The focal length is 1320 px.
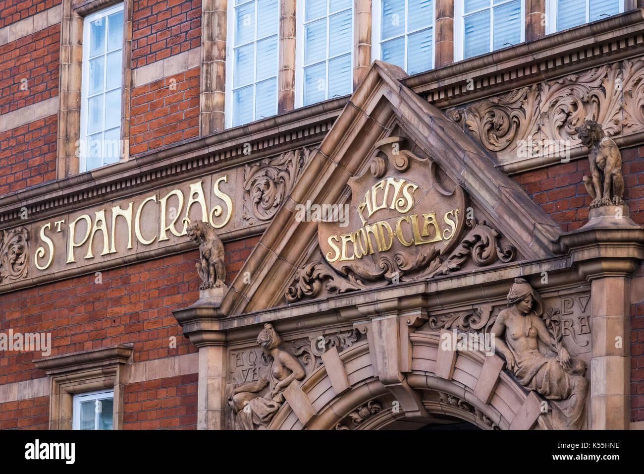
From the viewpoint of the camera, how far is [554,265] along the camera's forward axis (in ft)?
34.2

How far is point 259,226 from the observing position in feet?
42.8

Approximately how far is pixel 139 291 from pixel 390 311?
11.7 ft

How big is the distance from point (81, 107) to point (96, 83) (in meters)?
0.33

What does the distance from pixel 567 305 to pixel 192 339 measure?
4188 mm

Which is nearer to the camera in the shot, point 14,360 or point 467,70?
point 467,70

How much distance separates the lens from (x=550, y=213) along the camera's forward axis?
1087 centimetres

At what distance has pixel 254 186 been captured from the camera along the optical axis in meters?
13.2

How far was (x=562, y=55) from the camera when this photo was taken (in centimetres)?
1090

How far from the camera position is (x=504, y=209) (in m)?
10.8

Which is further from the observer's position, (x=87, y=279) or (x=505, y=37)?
(x=87, y=279)

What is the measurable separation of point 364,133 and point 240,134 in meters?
1.63

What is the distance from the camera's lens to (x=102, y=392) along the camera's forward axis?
14.3 metres

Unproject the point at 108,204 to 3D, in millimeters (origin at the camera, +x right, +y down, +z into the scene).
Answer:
(-2364, -359, 14578)

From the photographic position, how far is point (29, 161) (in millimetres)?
15703

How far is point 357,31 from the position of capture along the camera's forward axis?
504 inches

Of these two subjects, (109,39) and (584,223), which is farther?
(109,39)

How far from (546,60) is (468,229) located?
1556 mm

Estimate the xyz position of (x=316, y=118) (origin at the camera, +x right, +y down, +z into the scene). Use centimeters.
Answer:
(-5, -113, 1262)

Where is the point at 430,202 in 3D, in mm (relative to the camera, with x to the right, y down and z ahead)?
(947, -306, 11539)

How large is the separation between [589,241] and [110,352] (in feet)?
19.4
